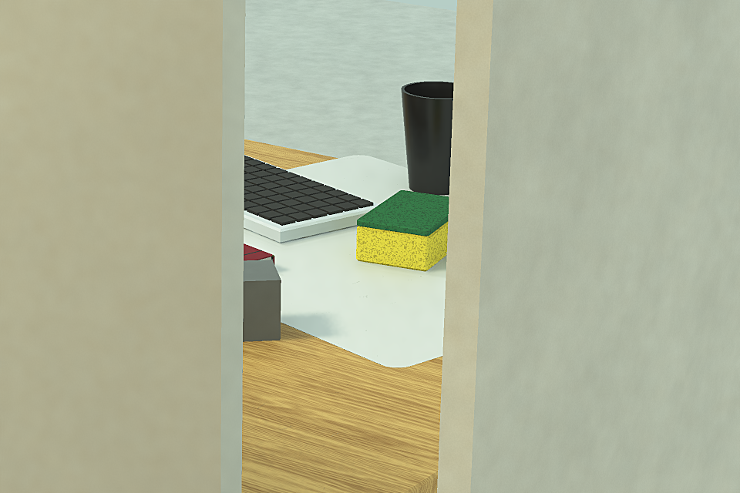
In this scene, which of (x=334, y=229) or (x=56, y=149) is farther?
(x=334, y=229)

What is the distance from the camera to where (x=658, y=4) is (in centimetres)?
112.2

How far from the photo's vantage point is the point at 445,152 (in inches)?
78.57

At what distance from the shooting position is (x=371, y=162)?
212.2 centimetres

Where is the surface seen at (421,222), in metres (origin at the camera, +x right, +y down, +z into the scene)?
(0.046, -0.022, 1.795)

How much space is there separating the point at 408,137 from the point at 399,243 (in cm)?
24.5

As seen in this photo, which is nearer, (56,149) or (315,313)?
(56,149)

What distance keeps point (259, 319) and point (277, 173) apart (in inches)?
16.87

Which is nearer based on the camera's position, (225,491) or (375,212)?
(225,491)

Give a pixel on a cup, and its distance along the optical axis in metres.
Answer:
(428, 135), 1.989 metres

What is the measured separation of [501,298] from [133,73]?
0.789 feet

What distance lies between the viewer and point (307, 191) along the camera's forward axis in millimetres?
1955

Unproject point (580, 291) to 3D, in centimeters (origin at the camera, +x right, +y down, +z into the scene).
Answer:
(11.6, 2.5, 110.8)

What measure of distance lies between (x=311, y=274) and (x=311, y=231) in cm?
10.7

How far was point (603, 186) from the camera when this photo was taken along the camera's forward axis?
1.11 meters

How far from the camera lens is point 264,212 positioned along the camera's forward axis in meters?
1.88

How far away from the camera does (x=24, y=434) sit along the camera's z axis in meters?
1.22

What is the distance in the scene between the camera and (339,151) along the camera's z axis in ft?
17.06
